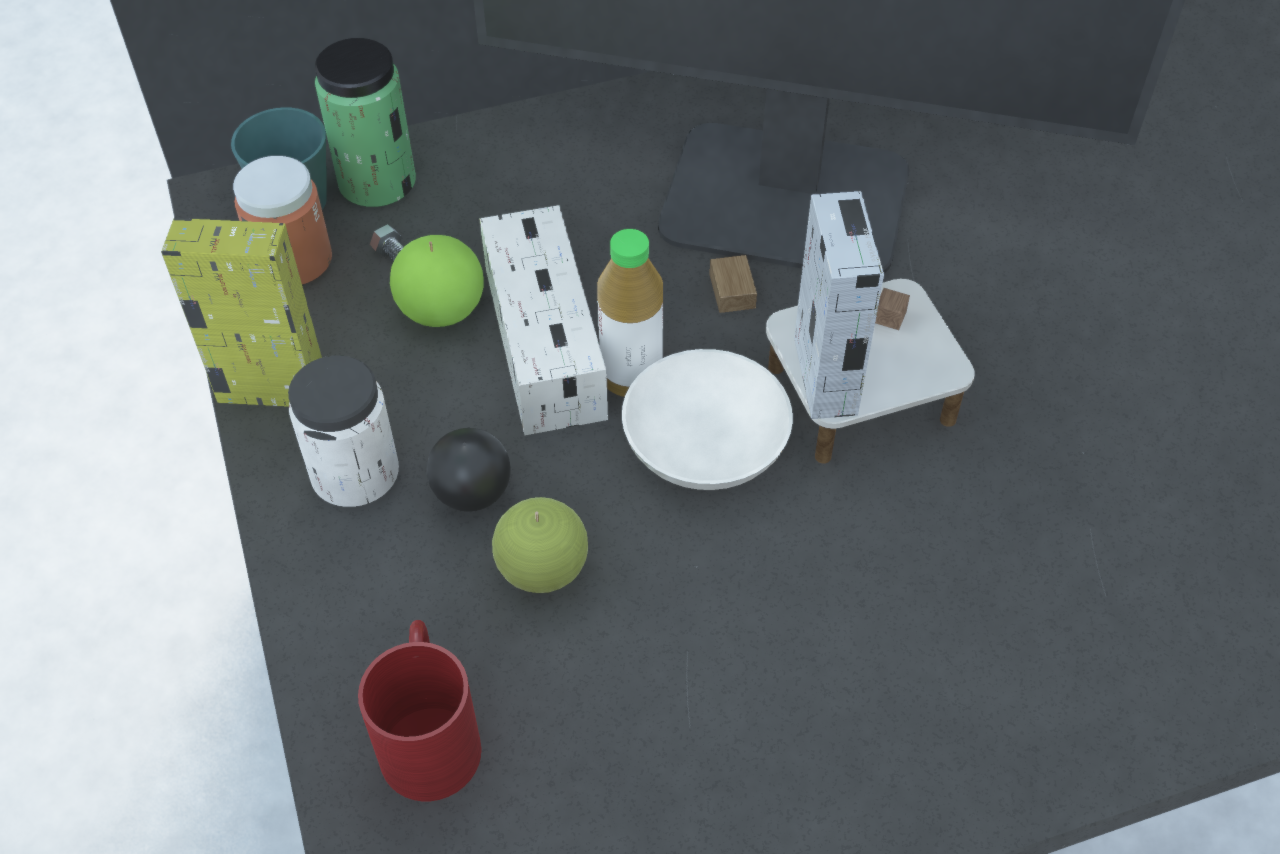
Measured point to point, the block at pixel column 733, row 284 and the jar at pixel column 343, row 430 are 0.4 meters apart.
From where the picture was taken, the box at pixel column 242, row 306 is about 1.1 meters away.
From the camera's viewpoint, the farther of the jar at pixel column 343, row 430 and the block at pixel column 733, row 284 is the block.
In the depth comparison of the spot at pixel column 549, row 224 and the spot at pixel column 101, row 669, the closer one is the spot at pixel column 549, row 224.
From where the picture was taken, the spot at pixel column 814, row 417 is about 1.2 meters away.
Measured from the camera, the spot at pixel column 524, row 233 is 1.3 meters away.
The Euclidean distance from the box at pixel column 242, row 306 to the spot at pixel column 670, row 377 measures 0.4 meters.
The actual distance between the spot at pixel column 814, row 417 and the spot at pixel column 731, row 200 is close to 0.3 meters.
